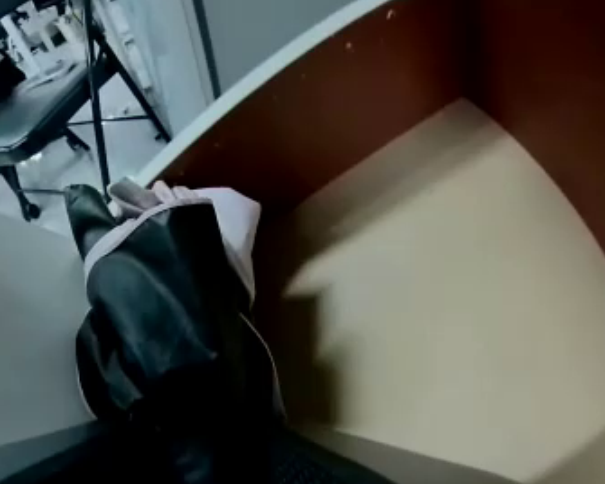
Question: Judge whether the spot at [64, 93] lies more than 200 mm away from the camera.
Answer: Yes

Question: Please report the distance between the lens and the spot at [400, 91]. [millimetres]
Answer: 172 mm

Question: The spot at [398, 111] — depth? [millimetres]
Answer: 187 mm

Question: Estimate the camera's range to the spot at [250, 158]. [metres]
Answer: 0.155 m

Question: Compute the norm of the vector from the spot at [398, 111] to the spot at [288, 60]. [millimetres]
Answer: 94 mm

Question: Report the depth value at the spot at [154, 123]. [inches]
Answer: 28.9 in

